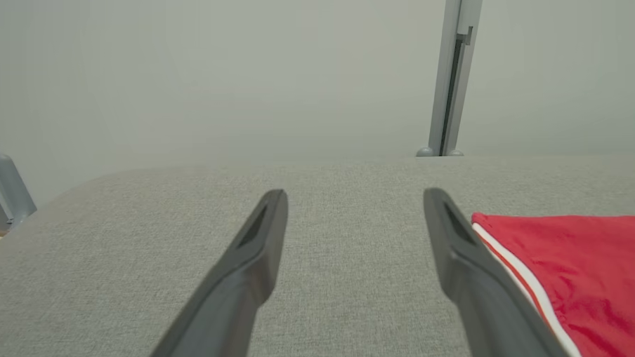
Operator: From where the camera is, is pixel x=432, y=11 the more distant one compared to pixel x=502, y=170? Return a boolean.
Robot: True
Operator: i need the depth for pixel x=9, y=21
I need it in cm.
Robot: 70.0 centimeters
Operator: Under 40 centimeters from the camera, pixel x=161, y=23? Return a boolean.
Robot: False
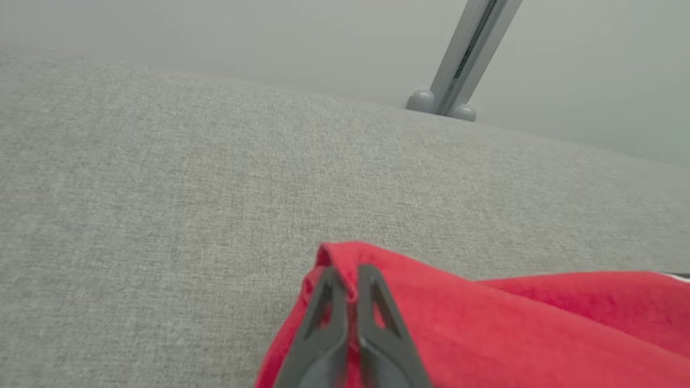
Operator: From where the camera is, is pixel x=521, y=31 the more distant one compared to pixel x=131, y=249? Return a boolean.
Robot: True
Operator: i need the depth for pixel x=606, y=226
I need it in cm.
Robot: 23.3 centimeters
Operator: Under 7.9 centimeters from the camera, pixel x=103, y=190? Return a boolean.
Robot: False
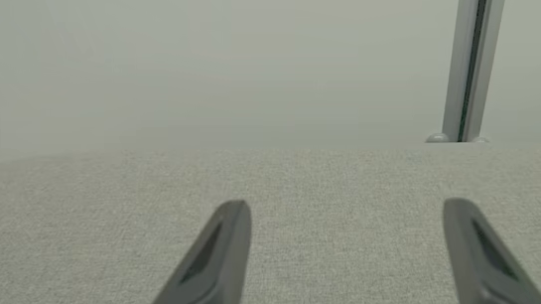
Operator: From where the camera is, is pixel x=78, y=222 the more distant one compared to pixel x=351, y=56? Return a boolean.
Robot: False
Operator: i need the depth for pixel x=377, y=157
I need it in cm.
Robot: 43.9 centimeters
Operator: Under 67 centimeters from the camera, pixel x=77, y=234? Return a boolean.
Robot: True
